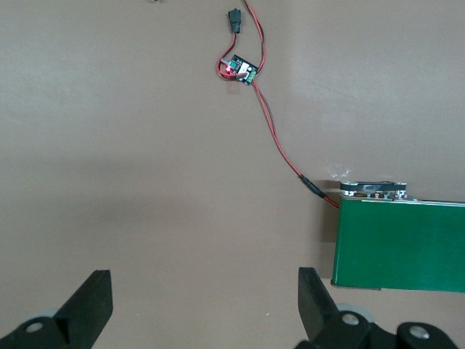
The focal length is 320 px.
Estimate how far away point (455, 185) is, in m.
0.581
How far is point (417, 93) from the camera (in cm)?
56.3
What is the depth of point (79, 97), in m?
0.566
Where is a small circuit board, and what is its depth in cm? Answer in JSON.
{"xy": [239, 66], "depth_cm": 55.1}
